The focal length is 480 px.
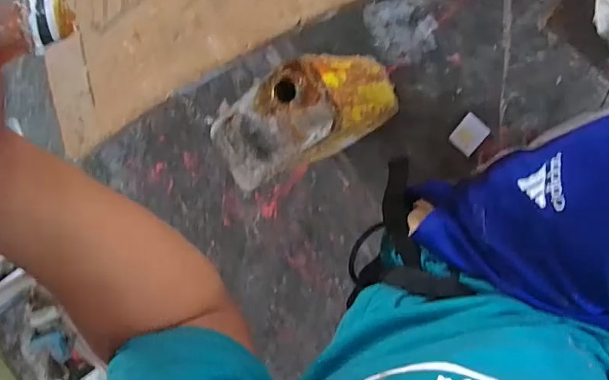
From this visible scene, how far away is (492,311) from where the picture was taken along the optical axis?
33.5 centimetres

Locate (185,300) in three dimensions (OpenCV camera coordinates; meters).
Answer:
(-0.085, 0.072, 0.315)

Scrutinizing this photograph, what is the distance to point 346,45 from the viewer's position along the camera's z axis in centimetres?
73.9

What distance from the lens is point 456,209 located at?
397 millimetres

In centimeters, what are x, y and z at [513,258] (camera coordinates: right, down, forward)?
(16.1, 5.2, 34.1)

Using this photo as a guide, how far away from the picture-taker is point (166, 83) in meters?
0.439

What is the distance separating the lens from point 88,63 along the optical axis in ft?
1.611

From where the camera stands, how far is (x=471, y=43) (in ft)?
2.144

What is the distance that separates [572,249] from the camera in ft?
0.945

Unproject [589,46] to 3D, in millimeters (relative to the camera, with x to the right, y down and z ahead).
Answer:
(384, -218, 560)

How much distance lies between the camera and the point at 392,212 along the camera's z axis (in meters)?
0.466

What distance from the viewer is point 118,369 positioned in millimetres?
269
